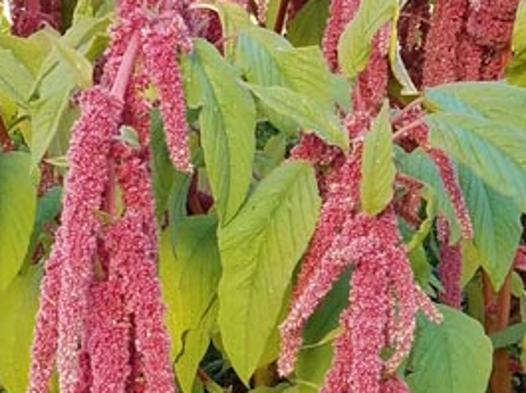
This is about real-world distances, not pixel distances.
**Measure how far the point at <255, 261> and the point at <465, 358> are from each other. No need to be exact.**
~0.2 meters

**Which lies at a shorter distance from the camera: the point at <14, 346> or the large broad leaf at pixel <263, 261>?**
Closer: the large broad leaf at pixel <263, 261>

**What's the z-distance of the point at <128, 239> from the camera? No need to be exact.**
The point at <128, 239> sits about 1.1 meters away.

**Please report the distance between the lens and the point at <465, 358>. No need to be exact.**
Roughly 1.3 meters.

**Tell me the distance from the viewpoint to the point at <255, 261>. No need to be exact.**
About 1.2 meters.

